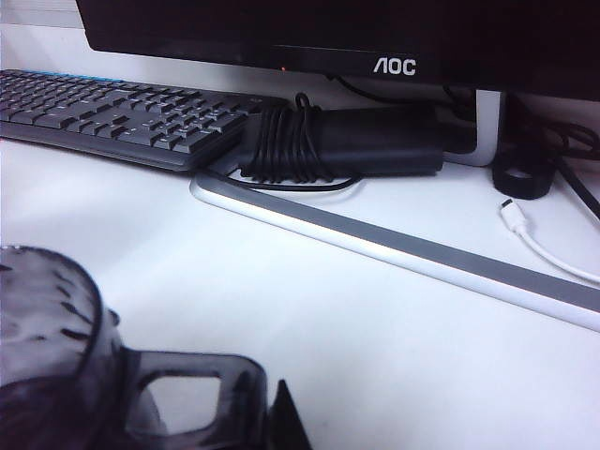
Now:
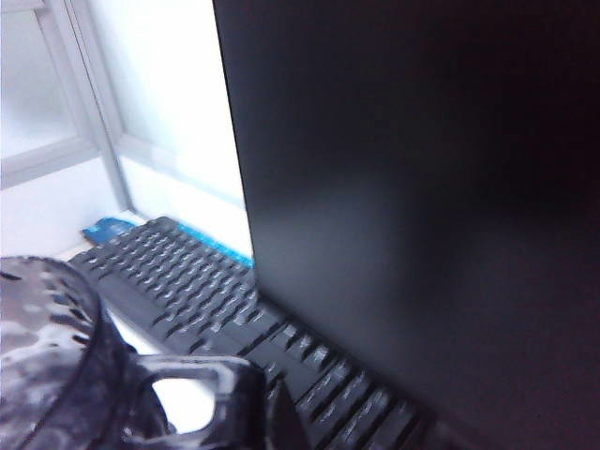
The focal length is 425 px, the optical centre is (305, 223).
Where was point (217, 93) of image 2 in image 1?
out of view
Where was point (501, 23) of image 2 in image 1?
out of view
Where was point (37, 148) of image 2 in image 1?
out of view
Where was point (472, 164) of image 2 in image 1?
out of view
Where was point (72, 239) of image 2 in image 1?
out of view
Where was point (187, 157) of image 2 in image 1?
out of view
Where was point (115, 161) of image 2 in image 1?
out of view
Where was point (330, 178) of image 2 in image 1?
out of view
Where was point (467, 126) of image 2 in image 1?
out of view
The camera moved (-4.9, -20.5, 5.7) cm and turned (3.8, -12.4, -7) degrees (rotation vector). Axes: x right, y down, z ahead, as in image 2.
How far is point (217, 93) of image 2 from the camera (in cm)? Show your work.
In image 1: out of view, so can't triangulate
Estimated depth: about 44.1 cm
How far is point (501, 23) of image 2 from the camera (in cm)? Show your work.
In image 1: out of view, so can't triangulate
Estimated depth: about 13.3 cm
